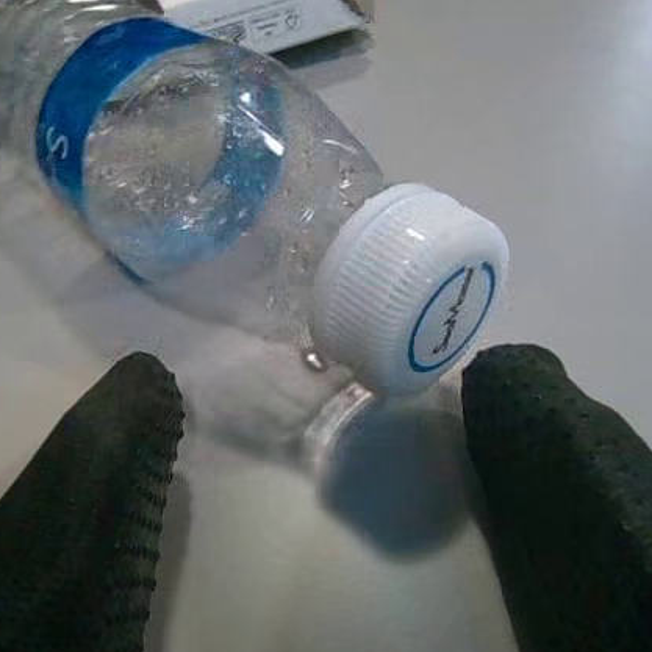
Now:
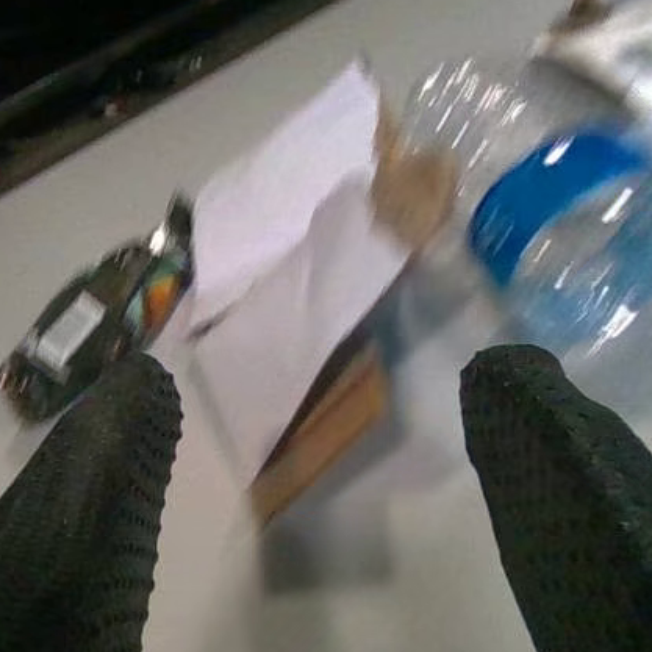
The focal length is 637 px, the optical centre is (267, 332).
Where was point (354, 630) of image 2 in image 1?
out of view
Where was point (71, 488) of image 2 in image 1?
on the gripper
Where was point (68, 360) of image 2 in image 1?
out of view
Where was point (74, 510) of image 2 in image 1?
on the gripper
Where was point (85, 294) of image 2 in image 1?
out of view
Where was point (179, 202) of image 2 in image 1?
out of view
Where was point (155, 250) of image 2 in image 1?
out of view
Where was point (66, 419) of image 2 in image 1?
on the gripper
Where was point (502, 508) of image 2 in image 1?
on the gripper
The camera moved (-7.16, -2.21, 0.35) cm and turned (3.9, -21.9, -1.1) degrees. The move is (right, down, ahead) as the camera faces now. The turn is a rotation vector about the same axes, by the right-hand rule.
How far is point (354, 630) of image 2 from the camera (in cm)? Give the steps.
Same point in image 1: out of view, so can't triangulate
Depth ≈ 13.1 cm
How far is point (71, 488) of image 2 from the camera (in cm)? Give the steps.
Same point in image 1: it moves with the camera, so can't triangulate
Depth ≈ 6.7 cm
